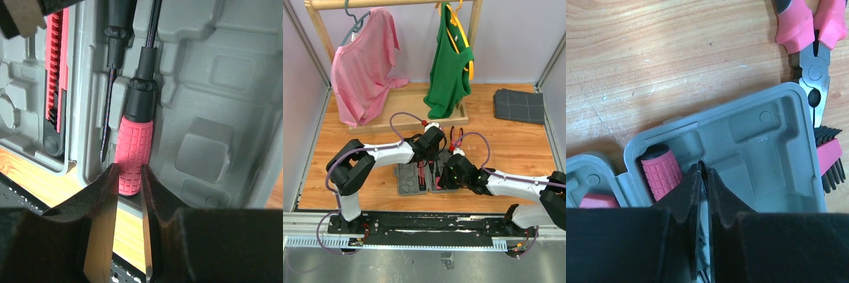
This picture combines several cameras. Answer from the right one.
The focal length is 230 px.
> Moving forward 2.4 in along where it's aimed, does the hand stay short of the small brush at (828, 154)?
No.
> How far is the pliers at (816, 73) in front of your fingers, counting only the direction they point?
~2.2 in.
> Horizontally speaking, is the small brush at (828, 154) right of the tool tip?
Yes.
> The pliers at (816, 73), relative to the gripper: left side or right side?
Right.
